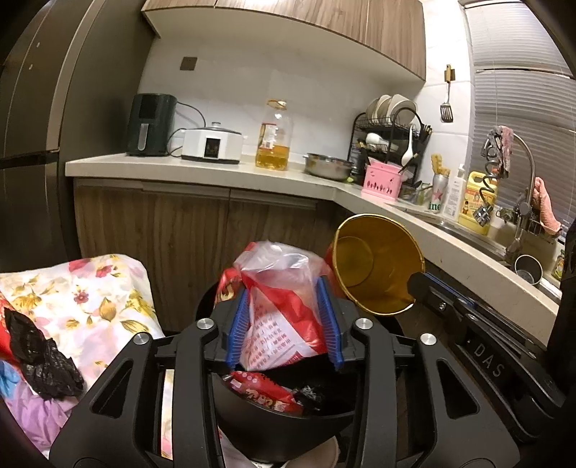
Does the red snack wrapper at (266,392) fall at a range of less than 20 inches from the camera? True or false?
True
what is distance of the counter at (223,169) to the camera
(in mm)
Approx. 626 millimeters
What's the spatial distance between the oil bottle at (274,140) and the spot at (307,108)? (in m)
Approx. 0.406 meters
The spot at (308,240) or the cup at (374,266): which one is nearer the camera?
The cup at (374,266)
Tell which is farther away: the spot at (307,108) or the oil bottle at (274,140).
The spot at (307,108)
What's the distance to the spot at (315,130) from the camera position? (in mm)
Approx. 1199 millimeters
